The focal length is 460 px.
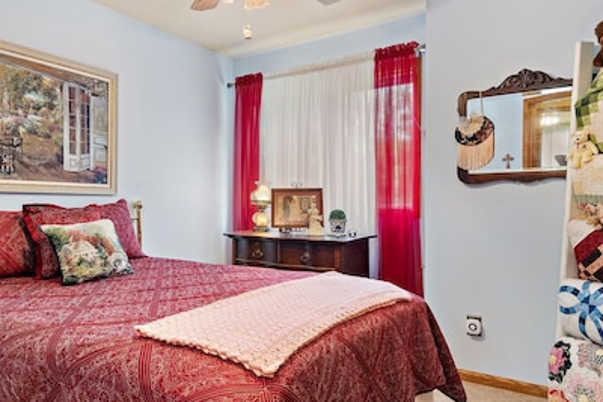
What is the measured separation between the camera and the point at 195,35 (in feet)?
12.4

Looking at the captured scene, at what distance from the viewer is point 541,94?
112 inches

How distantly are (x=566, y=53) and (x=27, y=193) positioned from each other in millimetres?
3292

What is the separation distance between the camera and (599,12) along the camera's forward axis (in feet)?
8.96

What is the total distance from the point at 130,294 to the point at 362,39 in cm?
286

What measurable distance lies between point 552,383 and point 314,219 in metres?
1.92

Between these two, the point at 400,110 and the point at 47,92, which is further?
the point at 400,110

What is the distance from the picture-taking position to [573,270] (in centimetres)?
261

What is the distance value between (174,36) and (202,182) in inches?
49.4

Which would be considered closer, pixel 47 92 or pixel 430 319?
pixel 430 319

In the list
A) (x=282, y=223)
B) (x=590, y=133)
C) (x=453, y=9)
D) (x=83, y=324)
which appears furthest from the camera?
(x=282, y=223)

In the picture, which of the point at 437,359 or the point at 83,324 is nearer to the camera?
the point at 83,324

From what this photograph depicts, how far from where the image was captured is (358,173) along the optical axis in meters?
3.77

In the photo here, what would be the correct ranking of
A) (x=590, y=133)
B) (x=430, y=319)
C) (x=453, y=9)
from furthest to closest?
(x=453, y=9) → (x=590, y=133) → (x=430, y=319)

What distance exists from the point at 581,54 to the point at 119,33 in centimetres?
294

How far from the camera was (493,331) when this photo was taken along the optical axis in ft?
9.67

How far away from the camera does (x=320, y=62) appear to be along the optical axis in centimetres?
396

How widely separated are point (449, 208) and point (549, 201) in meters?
0.56

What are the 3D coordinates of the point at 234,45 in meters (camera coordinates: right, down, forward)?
(-0.62, -1.39, 4.11)

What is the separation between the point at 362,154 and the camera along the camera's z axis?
12.3ft

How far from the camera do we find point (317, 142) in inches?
156

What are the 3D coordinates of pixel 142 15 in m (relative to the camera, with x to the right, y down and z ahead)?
(-1.20, -1.38, 3.36)

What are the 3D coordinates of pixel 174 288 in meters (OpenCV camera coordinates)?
(-0.58, 0.40, 2.00)
